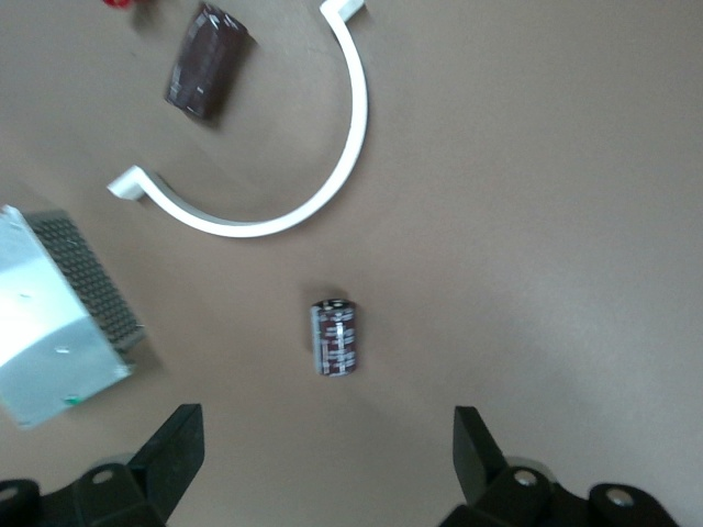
**In the actual world, the capacitor at (333, 317) is how far from the grey box at (69, 328), in inches?**
7 inches

**What's the grasp width for the capacitor at (333, 317), in inches?**
1 inch

**Longest visible extent of the capacitor at (333, 317), in inches?**
2 inches

